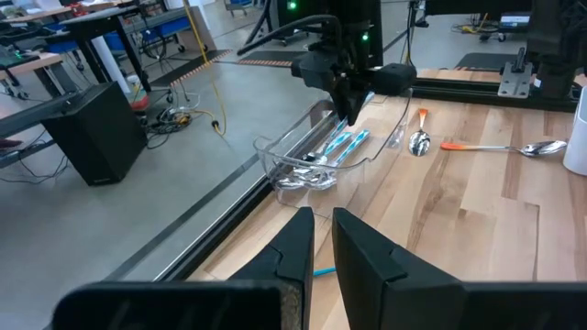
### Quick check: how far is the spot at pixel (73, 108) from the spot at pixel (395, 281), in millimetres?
My estimate is 2462 millimetres.

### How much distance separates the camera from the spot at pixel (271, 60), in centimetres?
The depth is 404.3 centimetres.

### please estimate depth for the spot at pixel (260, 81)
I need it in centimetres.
349.2 centimetres from the camera.

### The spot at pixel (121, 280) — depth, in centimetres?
I'd say 147.3 centimetres.

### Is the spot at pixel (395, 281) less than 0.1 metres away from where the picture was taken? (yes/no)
yes

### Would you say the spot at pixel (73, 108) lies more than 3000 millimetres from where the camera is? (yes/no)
no

